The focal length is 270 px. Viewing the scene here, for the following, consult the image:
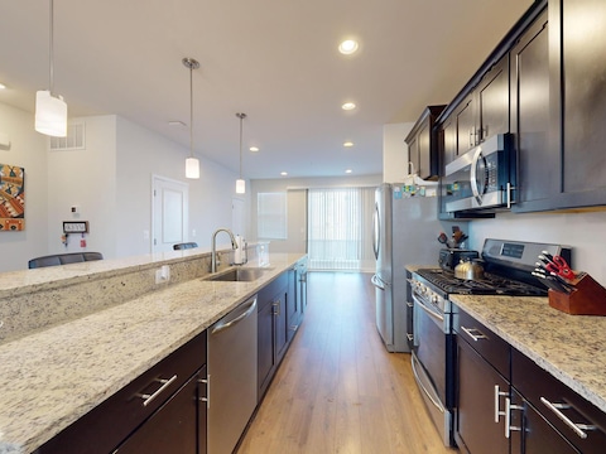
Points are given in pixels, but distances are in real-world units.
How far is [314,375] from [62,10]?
10.5ft

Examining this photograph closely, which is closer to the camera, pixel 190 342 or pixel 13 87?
pixel 190 342

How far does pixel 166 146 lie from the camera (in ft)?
14.4

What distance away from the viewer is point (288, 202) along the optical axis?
24.8ft

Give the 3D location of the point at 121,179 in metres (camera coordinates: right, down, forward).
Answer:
(-2.35, -0.62, 3.59)

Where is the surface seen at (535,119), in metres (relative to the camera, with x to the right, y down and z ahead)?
(1.11, -0.51, 1.25)

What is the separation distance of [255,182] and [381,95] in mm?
5486

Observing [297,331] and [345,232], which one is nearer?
[297,331]

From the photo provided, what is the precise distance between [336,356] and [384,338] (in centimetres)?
58

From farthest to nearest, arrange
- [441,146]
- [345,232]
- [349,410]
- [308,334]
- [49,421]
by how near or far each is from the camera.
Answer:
[345,232]
[308,334]
[441,146]
[349,410]
[49,421]

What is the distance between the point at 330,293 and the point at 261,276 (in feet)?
10.4

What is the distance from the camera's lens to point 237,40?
203 cm

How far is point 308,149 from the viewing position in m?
4.82

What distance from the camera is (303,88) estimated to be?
2702 millimetres

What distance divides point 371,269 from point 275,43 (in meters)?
6.19

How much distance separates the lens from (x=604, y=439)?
2.04 feet

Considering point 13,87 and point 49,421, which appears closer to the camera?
point 49,421

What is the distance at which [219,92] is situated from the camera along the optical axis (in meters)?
2.79

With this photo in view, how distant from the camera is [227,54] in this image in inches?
86.6

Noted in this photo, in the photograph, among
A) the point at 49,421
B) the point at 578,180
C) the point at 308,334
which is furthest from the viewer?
the point at 308,334

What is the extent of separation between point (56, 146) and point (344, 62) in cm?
385

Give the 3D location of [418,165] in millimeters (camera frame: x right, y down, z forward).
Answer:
(1247, -657, 2864)

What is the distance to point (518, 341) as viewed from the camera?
903 mm
